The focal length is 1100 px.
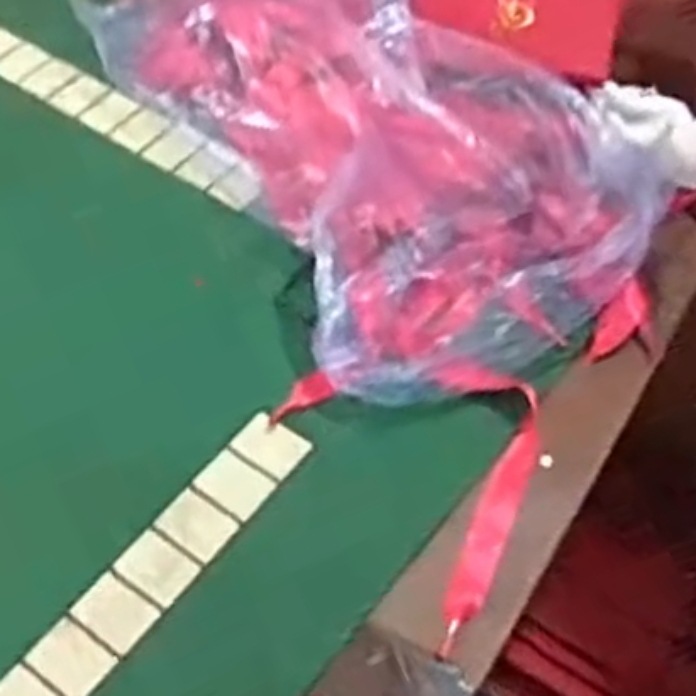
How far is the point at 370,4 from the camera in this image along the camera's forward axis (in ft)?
2.420

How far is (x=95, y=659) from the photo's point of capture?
546 mm

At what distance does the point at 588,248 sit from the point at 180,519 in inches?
11.32

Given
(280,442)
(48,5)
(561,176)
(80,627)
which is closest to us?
(80,627)

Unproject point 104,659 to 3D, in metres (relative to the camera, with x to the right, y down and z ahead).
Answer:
(-0.121, 0.155, 0.546)

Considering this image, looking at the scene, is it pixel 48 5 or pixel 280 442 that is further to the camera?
pixel 48 5

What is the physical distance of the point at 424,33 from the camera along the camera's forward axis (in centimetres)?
71.6

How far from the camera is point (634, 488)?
2.974 feet

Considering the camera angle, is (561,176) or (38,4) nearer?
(561,176)

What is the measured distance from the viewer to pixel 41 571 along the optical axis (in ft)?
1.933

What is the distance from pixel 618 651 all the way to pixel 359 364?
455 mm

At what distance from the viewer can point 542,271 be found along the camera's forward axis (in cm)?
62.4

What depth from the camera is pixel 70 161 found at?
0.733m

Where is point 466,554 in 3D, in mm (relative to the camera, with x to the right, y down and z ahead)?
(63, 110, 583)

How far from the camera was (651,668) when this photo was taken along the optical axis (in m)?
0.917

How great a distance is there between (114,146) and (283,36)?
139 mm

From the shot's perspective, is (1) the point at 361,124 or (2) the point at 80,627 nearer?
(2) the point at 80,627

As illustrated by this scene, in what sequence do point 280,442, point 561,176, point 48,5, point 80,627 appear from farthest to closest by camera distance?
point 48,5
point 561,176
point 280,442
point 80,627

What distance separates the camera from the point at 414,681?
0.540 meters

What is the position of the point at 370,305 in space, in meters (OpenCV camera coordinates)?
(0.013, -0.024, 0.629)

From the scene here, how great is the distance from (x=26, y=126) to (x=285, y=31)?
19.1 cm

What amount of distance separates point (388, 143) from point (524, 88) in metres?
0.093

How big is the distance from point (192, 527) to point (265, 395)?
86 mm
